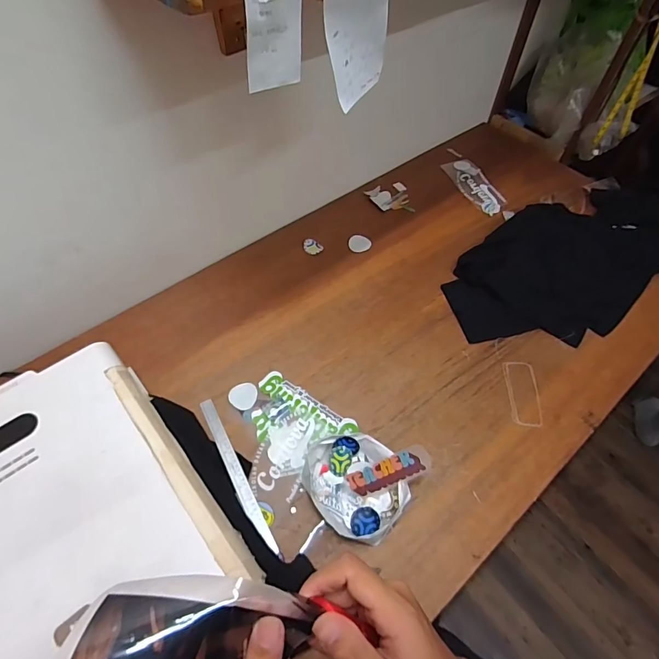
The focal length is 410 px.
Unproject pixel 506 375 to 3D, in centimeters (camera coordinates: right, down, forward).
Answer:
(40.1, 10.5, 91.6)

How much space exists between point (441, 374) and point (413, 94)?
92.0 centimetres

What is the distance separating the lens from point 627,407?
170.0 cm

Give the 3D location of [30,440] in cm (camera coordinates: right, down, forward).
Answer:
(-46.8, 17.4, 63.4)

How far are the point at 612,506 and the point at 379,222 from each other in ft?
4.651

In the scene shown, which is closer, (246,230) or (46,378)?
(46,378)

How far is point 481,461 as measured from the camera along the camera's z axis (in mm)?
817

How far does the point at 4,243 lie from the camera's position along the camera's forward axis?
2.647ft

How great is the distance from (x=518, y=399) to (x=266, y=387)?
0.551m

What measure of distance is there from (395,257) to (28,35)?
34.15 inches

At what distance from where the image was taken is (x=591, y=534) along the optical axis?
147.0 cm

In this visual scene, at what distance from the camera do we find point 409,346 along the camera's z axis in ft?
3.125

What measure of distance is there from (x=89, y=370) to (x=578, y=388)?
995mm

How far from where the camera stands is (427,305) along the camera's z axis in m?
1.022

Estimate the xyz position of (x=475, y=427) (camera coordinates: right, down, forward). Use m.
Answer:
(0.309, 0.208, 0.858)

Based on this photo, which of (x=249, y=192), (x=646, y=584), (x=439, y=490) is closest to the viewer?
(x=439, y=490)

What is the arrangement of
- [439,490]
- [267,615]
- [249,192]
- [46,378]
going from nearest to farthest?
[267,615], [46,378], [439,490], [249,192]

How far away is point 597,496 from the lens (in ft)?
5.132

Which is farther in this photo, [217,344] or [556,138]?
[556,138]

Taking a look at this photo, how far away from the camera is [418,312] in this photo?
101.1 cm

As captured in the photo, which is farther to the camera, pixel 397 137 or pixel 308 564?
pixel 397 137

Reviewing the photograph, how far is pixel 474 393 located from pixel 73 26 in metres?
1.054

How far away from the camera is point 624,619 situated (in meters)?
1.349
